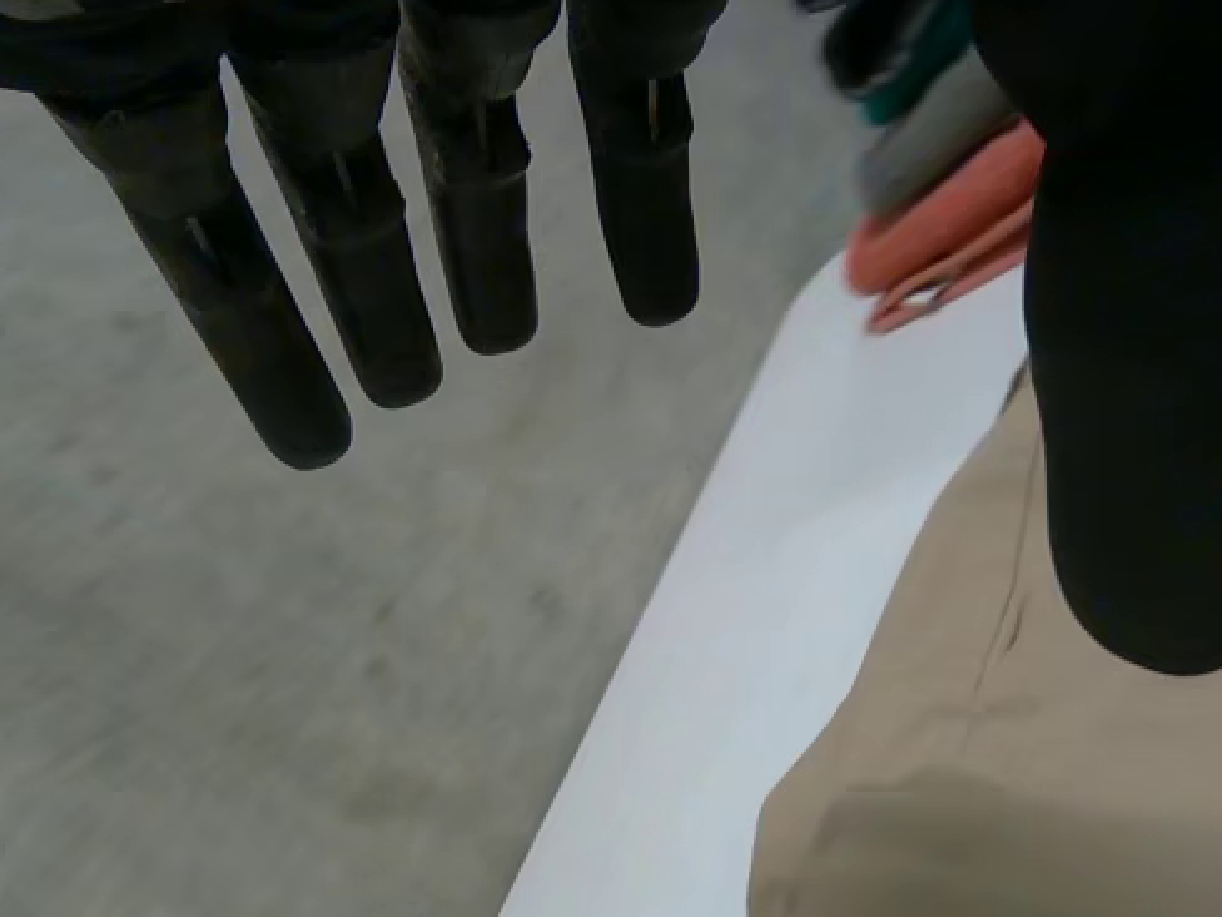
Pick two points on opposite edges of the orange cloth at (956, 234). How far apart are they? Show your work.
True span: about 6.2 cm
Edge pixels: (931, 194), (986, 281)
Apparent span = sqrt((986 - 931)^2 + (281 - 194)^2) = 103 px
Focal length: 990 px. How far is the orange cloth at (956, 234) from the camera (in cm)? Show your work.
Depth = focal length * true span / apparent span = 990 * 6.2 / 103 = 59.6 cm
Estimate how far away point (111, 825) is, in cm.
54.8
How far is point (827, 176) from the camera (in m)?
1.024
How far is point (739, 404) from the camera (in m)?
0.877
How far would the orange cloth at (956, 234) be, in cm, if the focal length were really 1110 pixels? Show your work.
Depth = focal length * true span / apparent span = 1110 * 6.2 / 103 = 66.8 cm
